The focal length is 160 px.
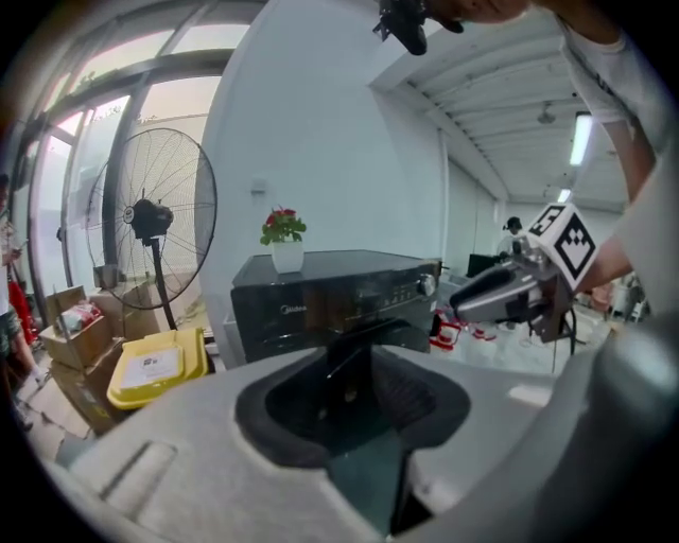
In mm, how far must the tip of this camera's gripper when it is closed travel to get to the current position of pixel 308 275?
225

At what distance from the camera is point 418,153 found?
4.480 feet

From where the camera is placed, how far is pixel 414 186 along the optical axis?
1394mm

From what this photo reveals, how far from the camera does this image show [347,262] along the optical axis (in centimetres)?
46.8

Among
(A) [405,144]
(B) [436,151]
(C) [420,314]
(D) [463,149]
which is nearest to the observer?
(C) [420,314]

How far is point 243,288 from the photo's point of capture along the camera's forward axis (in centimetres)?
23.8

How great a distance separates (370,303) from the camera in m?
0.349

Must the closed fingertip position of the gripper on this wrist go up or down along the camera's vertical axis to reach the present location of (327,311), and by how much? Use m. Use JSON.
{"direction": "down", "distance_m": 0.029}

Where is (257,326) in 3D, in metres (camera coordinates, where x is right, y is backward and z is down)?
(-0.154, -0.252, 0.101)

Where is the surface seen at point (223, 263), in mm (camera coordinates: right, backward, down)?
(-696, -789, -31)

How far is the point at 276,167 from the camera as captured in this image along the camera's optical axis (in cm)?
82.5

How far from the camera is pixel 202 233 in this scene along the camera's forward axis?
613mm

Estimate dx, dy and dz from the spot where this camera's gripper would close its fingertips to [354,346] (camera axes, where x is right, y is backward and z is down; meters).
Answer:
(0.015, -0.230, 0.122)

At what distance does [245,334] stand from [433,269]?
517mm

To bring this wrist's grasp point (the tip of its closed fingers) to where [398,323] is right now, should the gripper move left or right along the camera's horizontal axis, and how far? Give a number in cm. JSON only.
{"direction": "right", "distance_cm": 13.9}

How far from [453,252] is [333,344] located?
2676 millimetres

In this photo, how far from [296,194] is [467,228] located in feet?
9.826

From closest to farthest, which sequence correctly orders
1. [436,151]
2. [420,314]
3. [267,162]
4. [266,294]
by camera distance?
1. [266,294]
2. [420,314]
3. [267,162]
4. [436,151]

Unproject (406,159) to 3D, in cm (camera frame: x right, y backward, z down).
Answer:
(59.3, -129.7, -104.7)

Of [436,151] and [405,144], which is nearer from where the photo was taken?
[405,144]

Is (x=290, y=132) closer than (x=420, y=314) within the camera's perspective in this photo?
No

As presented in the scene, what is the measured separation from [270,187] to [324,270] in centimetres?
79.0

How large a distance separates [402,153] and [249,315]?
170.1 centimetres

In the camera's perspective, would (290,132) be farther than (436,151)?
No

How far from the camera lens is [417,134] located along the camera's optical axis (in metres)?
1.320

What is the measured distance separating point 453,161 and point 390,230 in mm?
2056

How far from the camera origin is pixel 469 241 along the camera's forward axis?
2595mm
